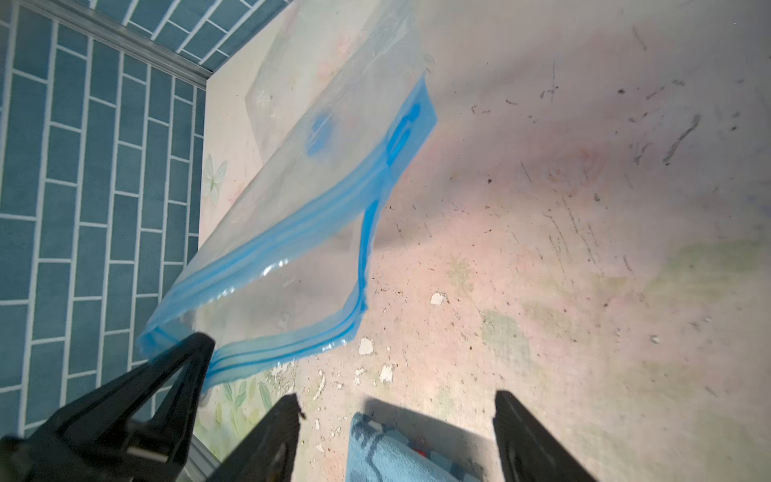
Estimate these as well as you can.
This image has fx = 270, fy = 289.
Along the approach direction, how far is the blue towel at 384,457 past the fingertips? Estimated 71mm.
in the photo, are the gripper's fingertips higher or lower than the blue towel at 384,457 The gripper's fingertips are higher in the photo.
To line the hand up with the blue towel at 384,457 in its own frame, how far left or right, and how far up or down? It's 6mm to the left and 165mm down.
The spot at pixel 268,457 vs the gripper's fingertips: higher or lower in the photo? The spot at pixel 268,457 is lower in the photo.
